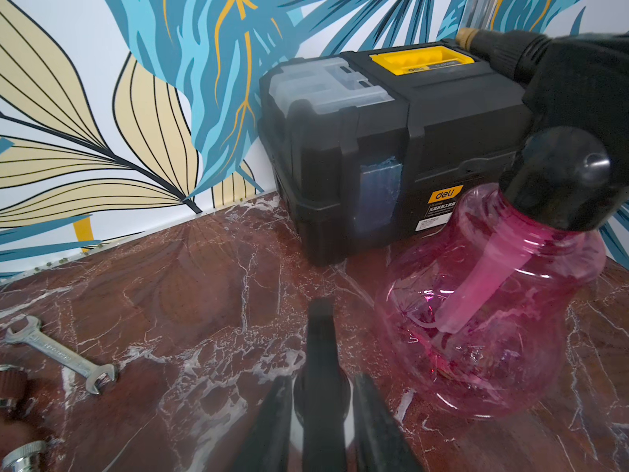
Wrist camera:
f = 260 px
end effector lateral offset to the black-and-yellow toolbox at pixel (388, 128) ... right 6.2 cm
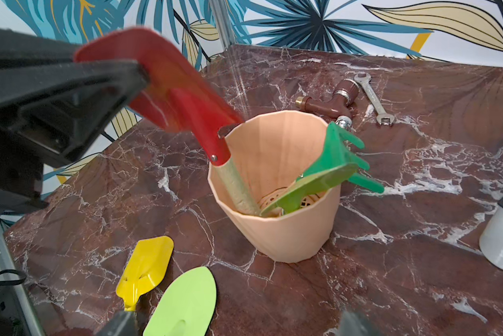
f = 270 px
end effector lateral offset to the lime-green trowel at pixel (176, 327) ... left 7.0 cm
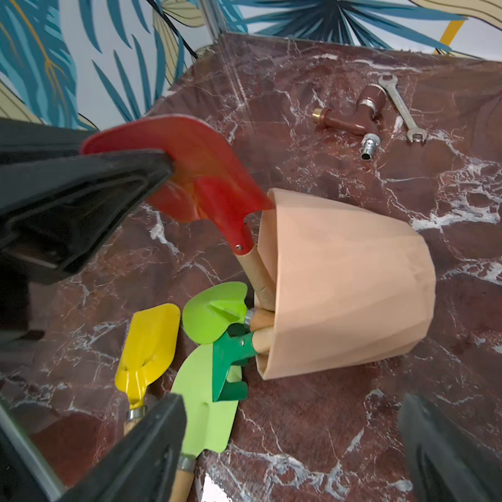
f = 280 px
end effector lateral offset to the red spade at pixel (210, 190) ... left 4.7 cm
